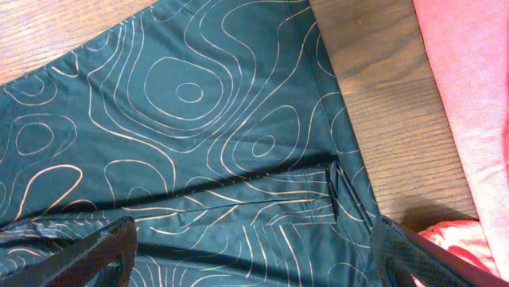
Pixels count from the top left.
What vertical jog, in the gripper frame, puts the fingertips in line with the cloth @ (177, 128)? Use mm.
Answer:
down: 28 mm
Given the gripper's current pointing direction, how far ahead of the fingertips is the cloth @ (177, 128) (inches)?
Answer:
7.1 in
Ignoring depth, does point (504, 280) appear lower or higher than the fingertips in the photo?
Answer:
lower
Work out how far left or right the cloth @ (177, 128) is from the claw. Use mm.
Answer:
left: 79 mm
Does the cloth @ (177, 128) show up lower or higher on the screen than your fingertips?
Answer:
higher
